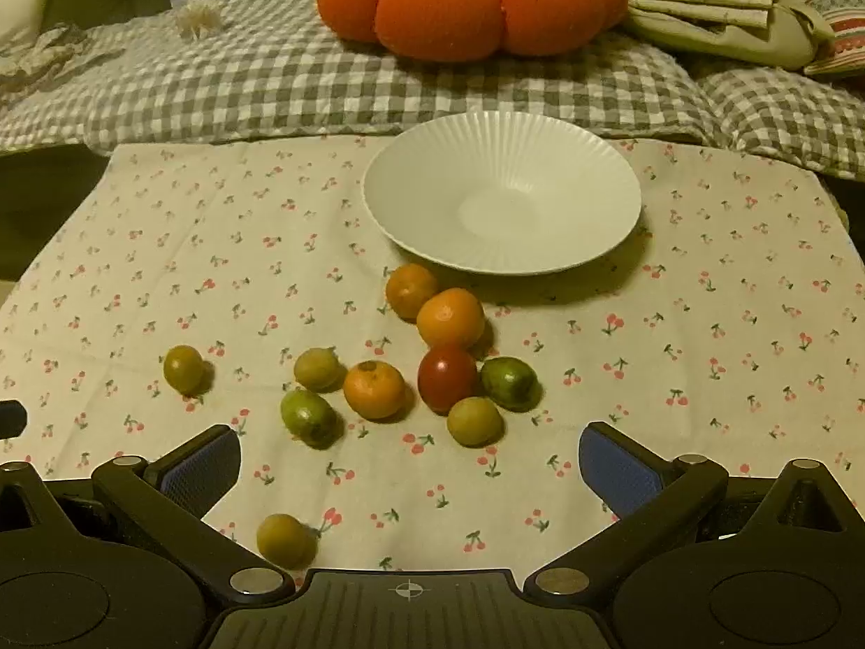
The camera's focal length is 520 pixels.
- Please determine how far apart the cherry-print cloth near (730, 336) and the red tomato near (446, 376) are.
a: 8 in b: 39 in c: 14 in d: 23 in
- a
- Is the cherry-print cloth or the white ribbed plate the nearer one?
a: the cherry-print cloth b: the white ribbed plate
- a
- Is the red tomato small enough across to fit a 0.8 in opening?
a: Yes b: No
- b
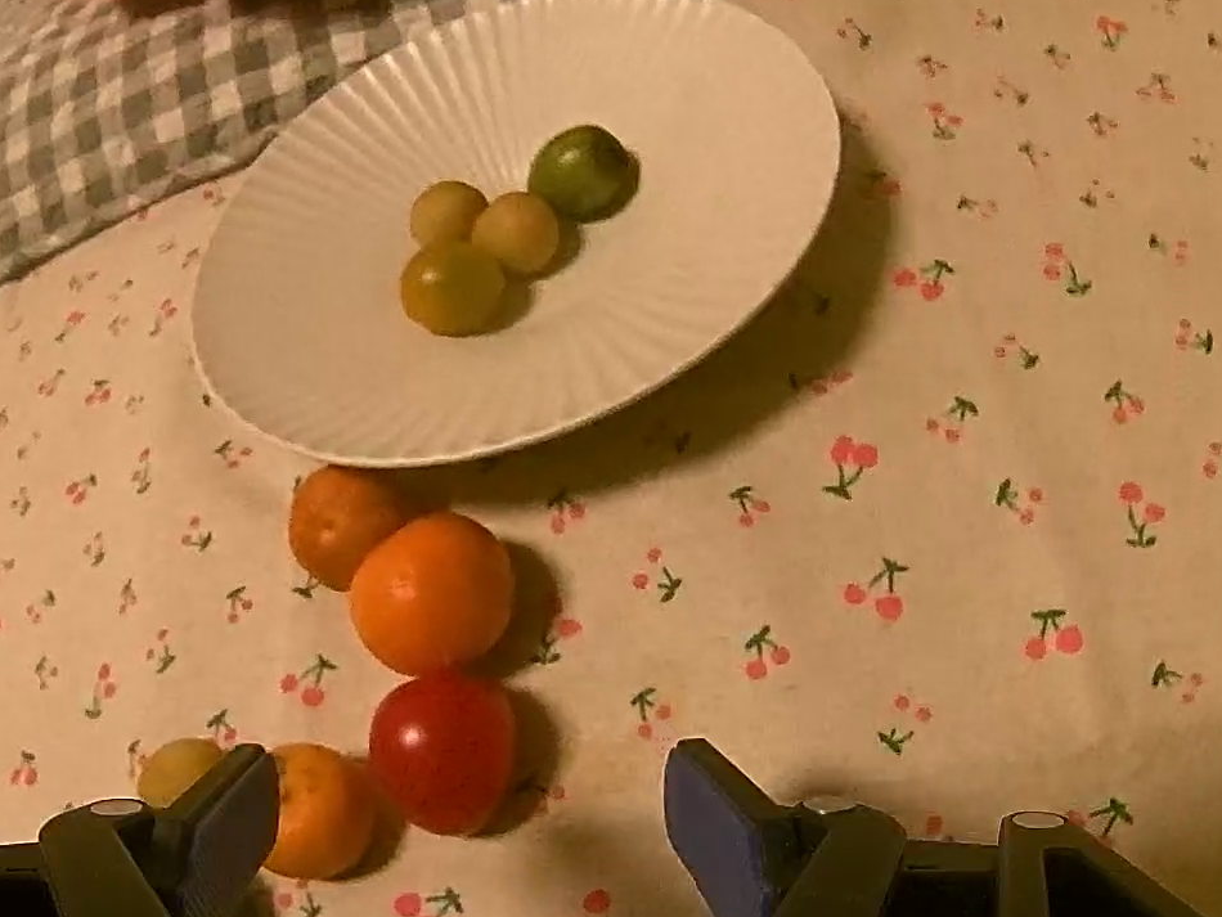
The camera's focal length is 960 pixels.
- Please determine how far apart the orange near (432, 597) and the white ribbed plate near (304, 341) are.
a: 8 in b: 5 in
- b
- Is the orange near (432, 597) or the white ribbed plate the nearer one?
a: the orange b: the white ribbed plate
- a
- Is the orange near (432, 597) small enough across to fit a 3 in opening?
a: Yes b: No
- a
